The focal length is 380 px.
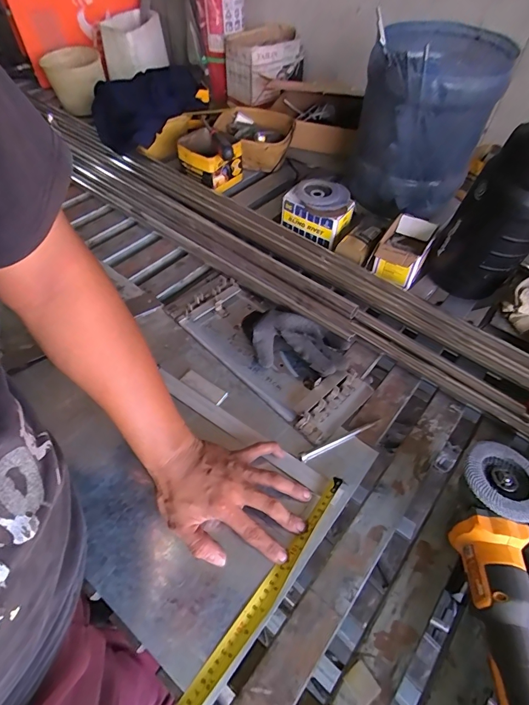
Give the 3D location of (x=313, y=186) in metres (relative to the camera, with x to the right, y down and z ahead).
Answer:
(0.100, -0.333, 0.762)

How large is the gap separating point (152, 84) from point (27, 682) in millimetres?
1062

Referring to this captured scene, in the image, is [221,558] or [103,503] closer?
[221,558]

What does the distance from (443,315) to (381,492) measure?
1.037 feet

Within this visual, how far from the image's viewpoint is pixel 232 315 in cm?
66.3

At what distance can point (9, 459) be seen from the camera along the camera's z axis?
27.5 cm

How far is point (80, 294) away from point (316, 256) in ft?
1.523

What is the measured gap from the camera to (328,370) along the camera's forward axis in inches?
22.02

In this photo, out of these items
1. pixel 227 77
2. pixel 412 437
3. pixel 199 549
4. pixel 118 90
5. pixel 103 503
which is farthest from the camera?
pixel 227 77

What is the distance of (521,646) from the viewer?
0.335 m

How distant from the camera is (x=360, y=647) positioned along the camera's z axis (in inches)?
15.26

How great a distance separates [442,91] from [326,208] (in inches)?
9.81

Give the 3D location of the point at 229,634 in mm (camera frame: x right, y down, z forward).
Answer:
(-37, 299, 391)

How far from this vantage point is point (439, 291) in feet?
2.274

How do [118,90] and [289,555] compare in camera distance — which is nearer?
[289,555]

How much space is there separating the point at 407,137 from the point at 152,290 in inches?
22.24

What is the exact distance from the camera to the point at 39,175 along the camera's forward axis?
1.017 ft

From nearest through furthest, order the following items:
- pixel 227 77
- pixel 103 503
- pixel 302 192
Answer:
1. pixel 103 503
2. pixel 302 192
3. pixel 227 77

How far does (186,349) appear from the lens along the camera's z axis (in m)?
0.621

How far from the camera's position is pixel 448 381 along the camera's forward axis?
0.565 m

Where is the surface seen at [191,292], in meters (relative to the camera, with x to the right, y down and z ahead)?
(-0.132, -0.108, 0.685)

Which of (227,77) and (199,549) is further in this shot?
(227,77)

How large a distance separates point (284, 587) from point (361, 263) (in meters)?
0.542
